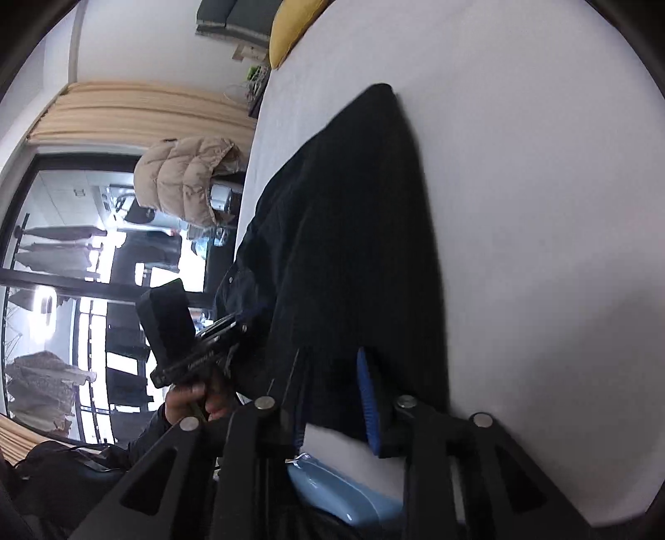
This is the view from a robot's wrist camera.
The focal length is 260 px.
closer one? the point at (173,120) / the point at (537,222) the point at (537,222)
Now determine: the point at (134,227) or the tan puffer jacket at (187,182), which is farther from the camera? the point at (134,227)
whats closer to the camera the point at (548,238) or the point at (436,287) the point at (548,238)
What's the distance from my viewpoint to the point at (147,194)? 1.050 meters
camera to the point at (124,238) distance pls 1.997 meters
